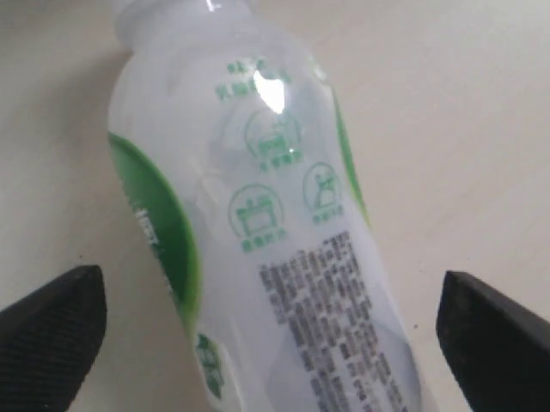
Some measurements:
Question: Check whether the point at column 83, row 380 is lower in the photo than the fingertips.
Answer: Yes.

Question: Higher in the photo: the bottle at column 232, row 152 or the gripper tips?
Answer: The bottle at column 232, row 152 is higher in the photo.

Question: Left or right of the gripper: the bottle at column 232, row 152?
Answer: To reach the bottle at column 232, row 152, the hand has to go left.

